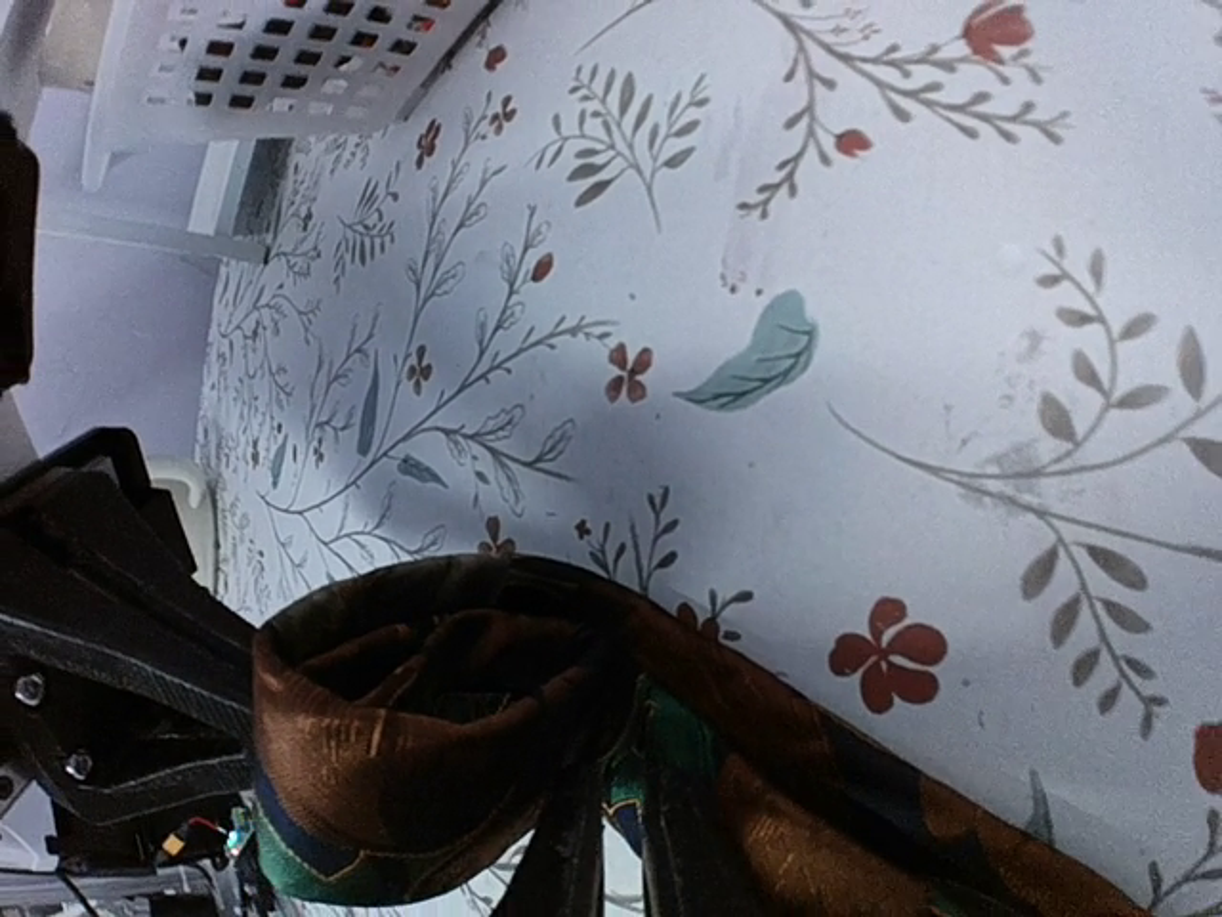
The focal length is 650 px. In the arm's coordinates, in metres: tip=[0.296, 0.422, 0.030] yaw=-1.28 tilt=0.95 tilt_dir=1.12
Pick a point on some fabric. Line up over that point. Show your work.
Fabric: at (434, 696)
Spot straight below the gripper: (623, 787)
Offset right in the picture ≈ -0.019 m
Offset up in the picture ≈ 0.015 m
Picture right, in the arm's axes = (cos(yaw), sin(yaw)) = (cos(-1.28), sin(-1.28)) = (0.287, -0.958)
Picture up, in the arm's axes = (-sin(yaw), cos(yaw)) = (0.958, 0.287)
Move = offset right × picture right + offset up × picture up = -0.019 × (0.287, -0.958) + 0.015 × (0.958, 0.287) = (0.009, 0.023) m
Target = tip + move = (0.296, 0.422) + (0.009, 0.023) = (0.305, 0.445) m
Length of the move = √(0.009² + 0.023²) = 0.025 m
Lined up to begin with (within 0.02 m)? 0.025 ≥ 0.02, so no
